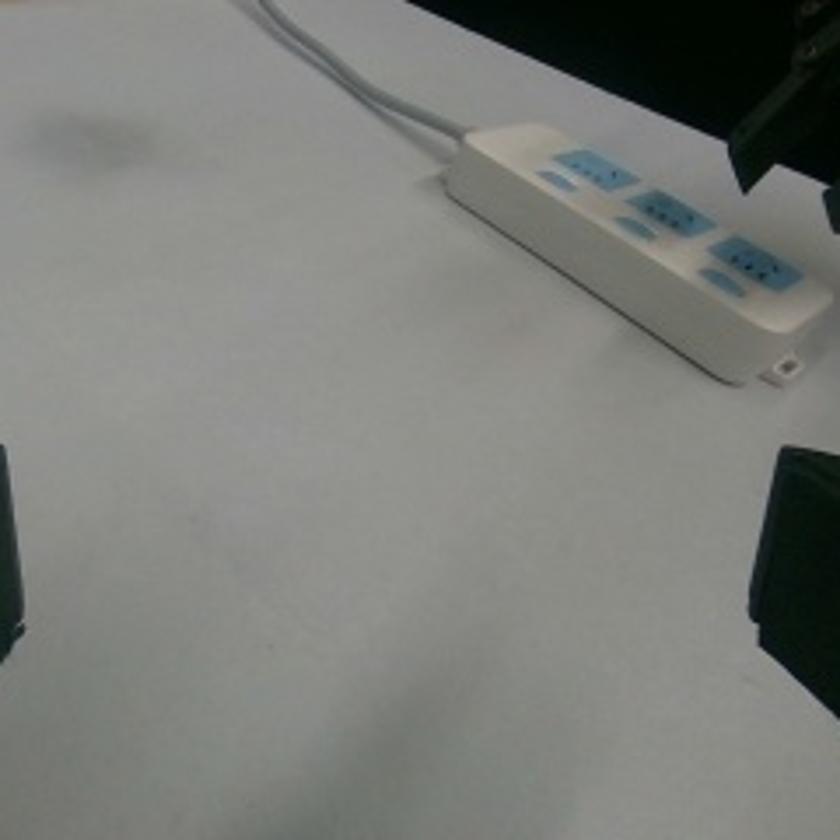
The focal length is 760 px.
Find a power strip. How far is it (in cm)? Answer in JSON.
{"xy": [726, 302], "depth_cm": 29.0}
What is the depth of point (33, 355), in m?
0.23
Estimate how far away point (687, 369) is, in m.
0.30
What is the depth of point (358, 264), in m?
0.31
